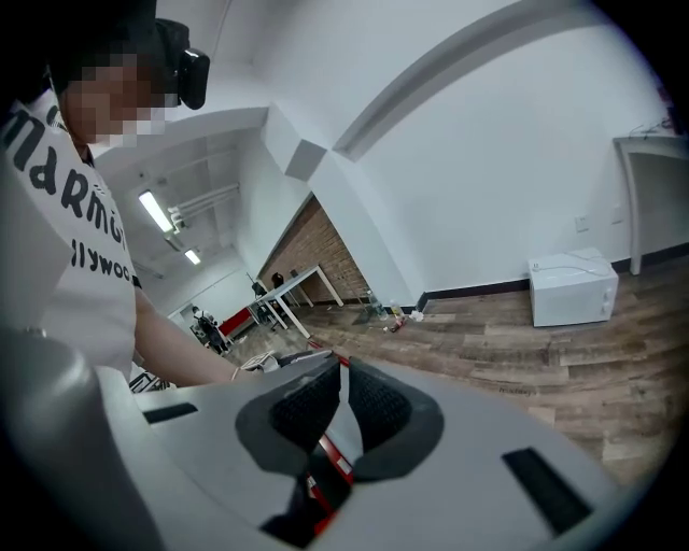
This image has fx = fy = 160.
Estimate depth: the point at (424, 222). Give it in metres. 1.04 m
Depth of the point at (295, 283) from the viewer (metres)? 2.03 m
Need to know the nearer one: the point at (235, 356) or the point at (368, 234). the point at (368, 234)
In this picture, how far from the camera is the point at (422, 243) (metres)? 1.13 m
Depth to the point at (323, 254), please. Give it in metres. 2.08 m
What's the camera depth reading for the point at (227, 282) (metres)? 4.89 m
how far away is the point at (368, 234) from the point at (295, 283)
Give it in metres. 1.22 m
